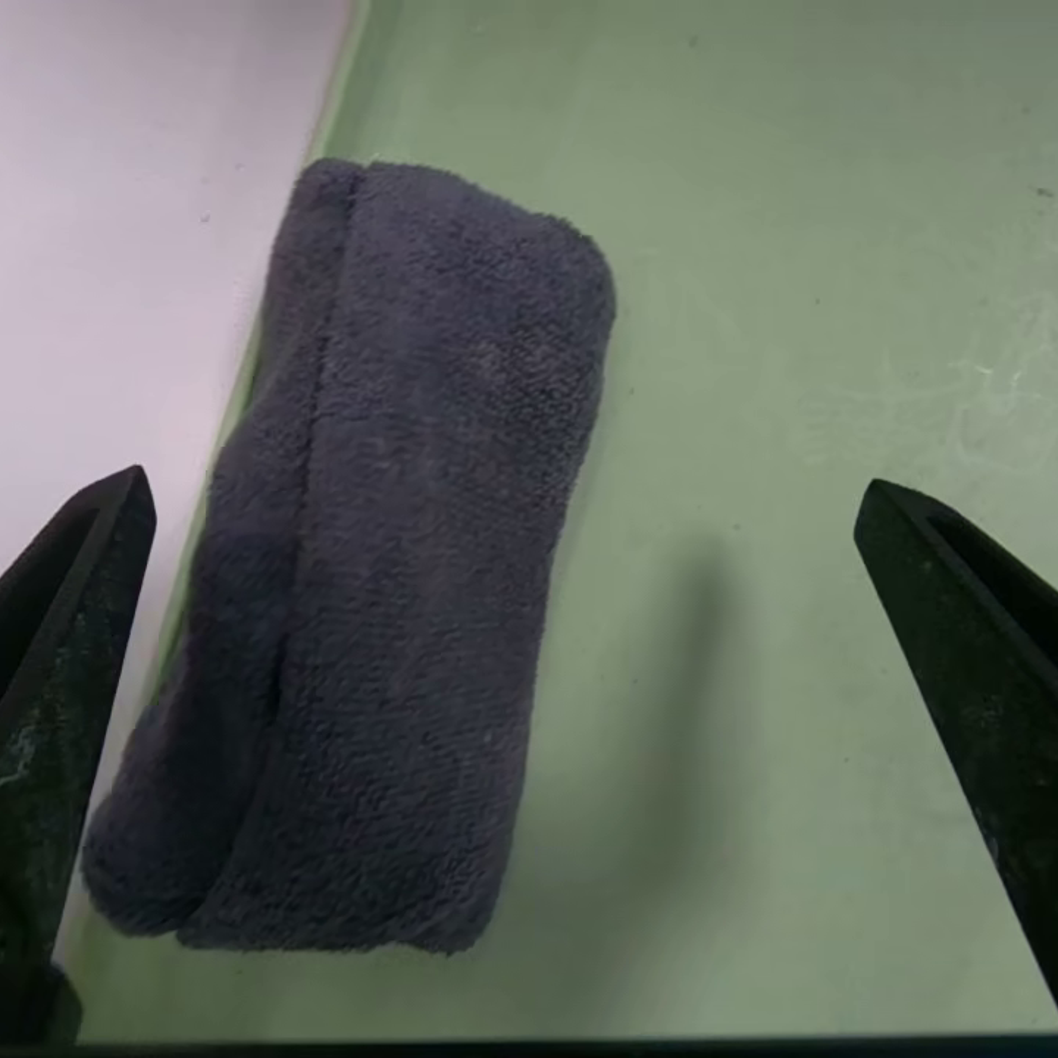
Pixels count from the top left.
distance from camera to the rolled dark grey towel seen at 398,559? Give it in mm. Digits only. 127
